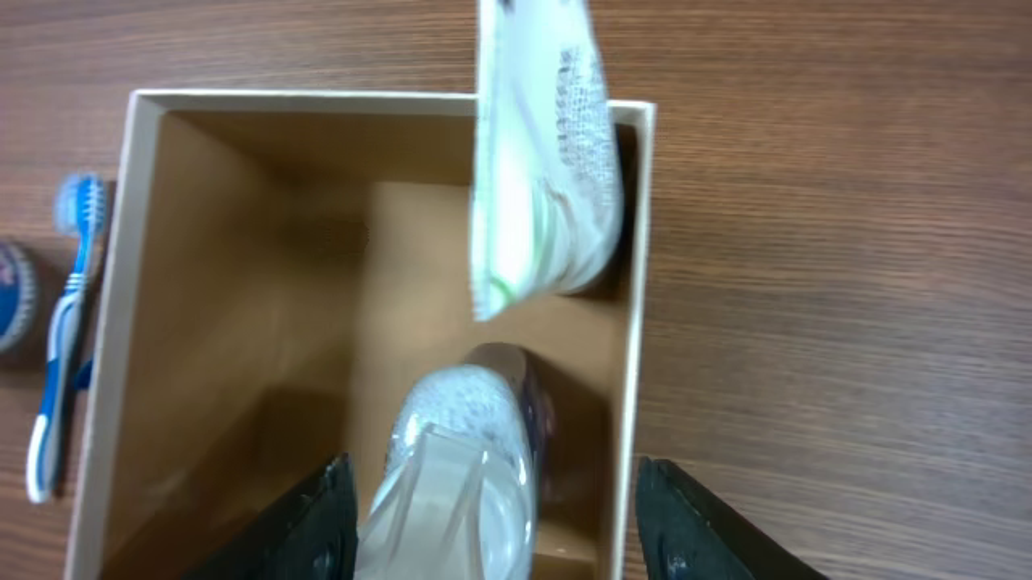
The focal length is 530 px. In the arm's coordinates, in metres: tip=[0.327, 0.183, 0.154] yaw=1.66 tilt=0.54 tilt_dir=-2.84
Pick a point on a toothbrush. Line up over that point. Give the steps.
Toothbrush: at (81, 203)
Where the gripper would land: (553, 390)
Error right in the image ≈ -0.271 m
Error up in the image ≈ 0.100 m
Image right, in the arm's axes = (cos(yaw), sin(yaw)) = (cos(1.66), sin(1.66)) = (-0.089, 0.996)
Image up, in the arm's axes = (-sin(yaw), cos(yaw)) = (-0.996, -0.089)
Move = error right · image right + error up · image up = -0.271 · (-0.089, 0.996) + 0.100 · (-0.996, -0.089) = (-0.075, -0.279) m
Goal = tip + move = (0.327, 0.183) + (-0.075, -0.279) = (0.252, -0.096) m
Length of the move = √((-0.075)² + (-0.279)²) = 0.289 m
Lined up already (within 0.02 m)? 0.289 ≥ 0.02, so no
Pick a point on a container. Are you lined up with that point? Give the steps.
Container: at (284, 300)
Where the gripper would land: (553, 390)
Error right in the image ≈ -0.146 m
Error up in the image ≈ 0.044 m
Image right, in the arm's axes = (cos(yaw), sin(yaw)) = (cos(1.66), sin(1.66)) = (-0.089, 0.996)
Image up, in the arm's axes = (-sin(yaw), cos(yaw)) = (-0.996, -0.089)
Move = error right · image right + error up · image up = -0.146 · (-0.089, 0.996) + 0.044 · (-0.996, -0.089) = (-0.031, -0.149) m
Goal = tip + move = (0.327, 0.183) + (-0.031, -0.149) = (0.296, 0.034) m
Length of the move = √((-0.031)² + (-0.149)²) = 0.152 m
Lined up (within 0.02 m)? 0.152 ≥ 0.02, so no
